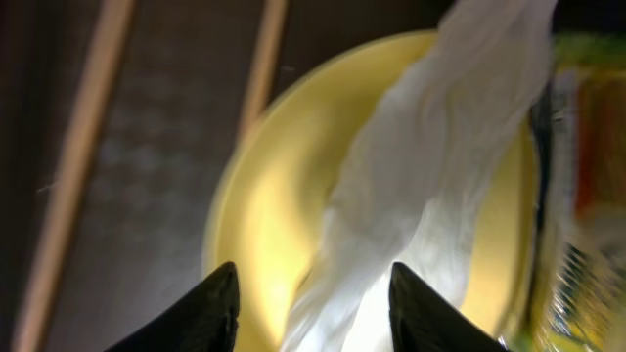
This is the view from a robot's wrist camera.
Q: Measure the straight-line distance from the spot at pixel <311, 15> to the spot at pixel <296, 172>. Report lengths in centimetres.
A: 7.2
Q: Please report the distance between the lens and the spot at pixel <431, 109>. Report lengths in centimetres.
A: 14.0
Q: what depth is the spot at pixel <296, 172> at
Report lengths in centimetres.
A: 14.0
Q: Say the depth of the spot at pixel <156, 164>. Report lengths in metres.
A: 0.151
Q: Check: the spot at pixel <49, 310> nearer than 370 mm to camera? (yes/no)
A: Yes
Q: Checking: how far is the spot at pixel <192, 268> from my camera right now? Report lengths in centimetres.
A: 15.2
